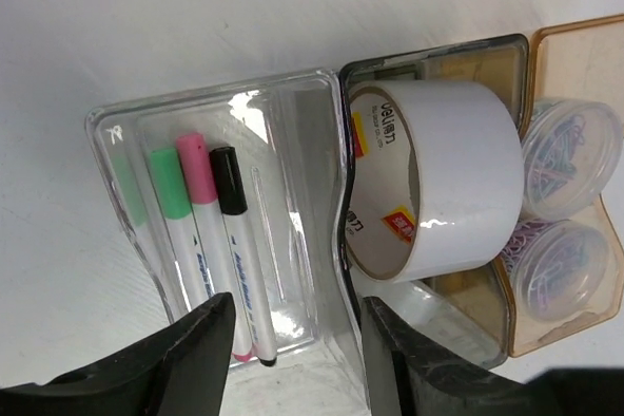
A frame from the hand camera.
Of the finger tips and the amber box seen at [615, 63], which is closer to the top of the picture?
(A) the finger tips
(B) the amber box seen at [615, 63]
(B)

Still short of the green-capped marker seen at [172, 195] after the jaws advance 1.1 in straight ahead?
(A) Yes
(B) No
(A)

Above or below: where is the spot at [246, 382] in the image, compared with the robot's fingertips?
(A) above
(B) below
(B)

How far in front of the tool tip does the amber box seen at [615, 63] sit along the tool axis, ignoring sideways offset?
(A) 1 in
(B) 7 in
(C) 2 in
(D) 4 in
(D)

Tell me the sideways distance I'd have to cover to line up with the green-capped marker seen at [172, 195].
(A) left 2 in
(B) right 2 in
(A)

